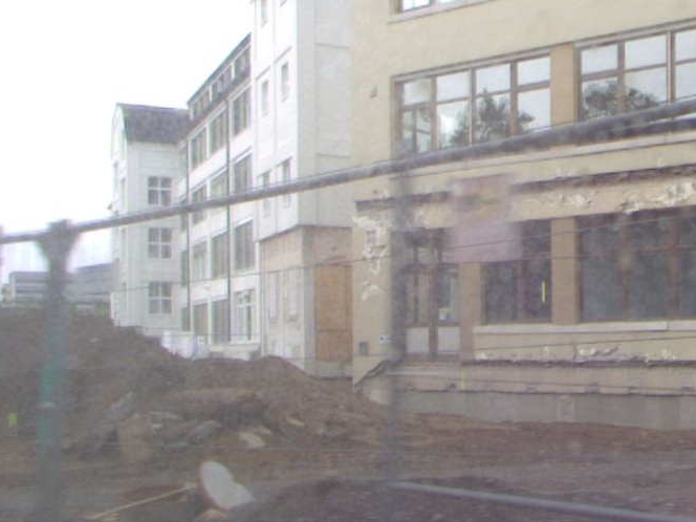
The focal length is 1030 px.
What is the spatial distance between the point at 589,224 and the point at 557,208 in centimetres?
97

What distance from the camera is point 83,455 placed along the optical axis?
14.7 metres

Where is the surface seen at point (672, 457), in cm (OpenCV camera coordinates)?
(463, 270, 1410)

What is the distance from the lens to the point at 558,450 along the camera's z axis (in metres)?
15.3

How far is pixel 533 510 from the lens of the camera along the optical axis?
6823 mm

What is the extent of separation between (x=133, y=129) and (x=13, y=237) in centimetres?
8240

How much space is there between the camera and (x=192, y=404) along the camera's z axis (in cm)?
1557

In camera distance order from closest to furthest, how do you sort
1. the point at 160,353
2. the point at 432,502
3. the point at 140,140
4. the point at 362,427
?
the point at 432,502 < the point at 362,427 < the point at 160,353 < the point at 140,140

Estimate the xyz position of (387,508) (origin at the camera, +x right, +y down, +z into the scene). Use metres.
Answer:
(0.28, 1.66, 7.13)

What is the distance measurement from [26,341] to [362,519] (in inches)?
642

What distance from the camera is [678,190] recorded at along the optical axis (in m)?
23.4

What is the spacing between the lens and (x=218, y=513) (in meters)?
7.89

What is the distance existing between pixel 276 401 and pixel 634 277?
13.6 metres

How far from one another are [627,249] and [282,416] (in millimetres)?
11530

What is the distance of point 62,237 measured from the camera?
412 centimetres

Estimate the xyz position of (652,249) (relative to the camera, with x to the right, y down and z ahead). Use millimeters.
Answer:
(7293, -300, 23998)

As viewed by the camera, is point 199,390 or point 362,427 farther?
point 362,427

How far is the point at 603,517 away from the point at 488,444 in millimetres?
9392

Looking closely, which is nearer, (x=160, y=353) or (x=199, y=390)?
(x=199, y=390)

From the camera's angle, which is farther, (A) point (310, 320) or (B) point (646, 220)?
(A) point (310, 320)

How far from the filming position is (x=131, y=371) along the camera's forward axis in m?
20.2

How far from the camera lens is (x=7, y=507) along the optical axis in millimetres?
11152

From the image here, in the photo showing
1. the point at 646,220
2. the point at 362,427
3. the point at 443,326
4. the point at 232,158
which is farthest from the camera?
the point at 232,158
